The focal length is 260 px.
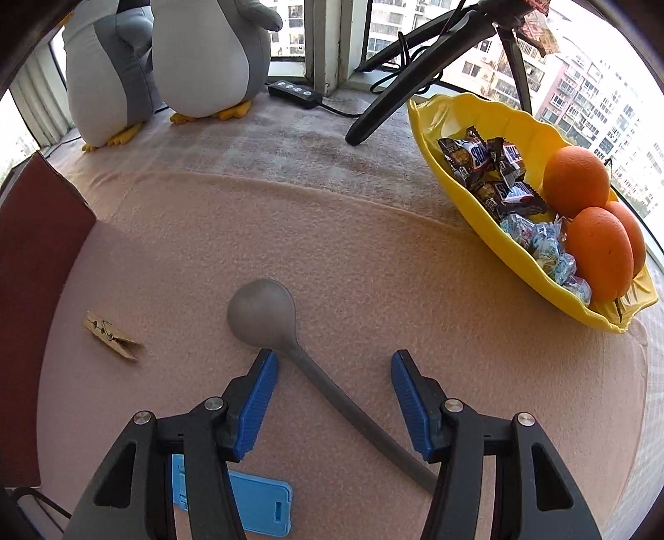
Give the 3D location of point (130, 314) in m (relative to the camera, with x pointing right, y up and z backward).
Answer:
(-0.131, -0.017, -0.127)

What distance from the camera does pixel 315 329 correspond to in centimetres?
12.9

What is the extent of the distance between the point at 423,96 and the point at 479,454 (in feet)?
0.991

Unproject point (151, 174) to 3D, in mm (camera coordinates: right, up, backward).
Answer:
(-167, 105, -174)

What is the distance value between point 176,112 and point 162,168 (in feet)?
0.340

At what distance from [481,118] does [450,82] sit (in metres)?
0.098

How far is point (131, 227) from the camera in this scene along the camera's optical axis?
0.498 feet

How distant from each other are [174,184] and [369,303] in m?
0.178

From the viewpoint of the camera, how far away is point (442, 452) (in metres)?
0.060

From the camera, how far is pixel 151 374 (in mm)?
115

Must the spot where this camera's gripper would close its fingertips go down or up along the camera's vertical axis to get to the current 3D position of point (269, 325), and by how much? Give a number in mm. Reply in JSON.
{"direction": "up", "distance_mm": 18}

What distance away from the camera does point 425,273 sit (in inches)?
5.63

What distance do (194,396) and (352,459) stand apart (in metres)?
0.088

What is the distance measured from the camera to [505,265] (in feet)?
0.484

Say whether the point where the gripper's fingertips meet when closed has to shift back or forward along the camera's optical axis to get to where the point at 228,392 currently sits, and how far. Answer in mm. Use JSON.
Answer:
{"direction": "back", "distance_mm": 47}

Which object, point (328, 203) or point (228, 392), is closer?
point (228, 392)

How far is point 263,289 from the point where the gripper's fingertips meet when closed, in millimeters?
52

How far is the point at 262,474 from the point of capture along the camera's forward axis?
100mm

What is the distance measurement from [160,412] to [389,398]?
0.127 m

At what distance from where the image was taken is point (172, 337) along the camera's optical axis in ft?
0.407

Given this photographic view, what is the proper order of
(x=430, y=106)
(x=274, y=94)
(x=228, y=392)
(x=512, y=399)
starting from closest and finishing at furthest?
(x=228, y=392) < (x=512, y=399) < (x=430, y=106) < (x=274, y=94)

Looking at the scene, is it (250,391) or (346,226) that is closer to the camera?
(250,391)

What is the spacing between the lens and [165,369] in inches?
4.61

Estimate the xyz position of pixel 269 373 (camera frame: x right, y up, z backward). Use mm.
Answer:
(-28, -37, -106)

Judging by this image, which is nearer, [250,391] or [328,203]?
[250,391]

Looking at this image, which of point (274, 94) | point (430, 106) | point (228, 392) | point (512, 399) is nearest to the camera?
point (228, 392)

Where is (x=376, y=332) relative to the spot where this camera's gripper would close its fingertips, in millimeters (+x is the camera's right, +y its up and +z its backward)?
(21, 14, 0)
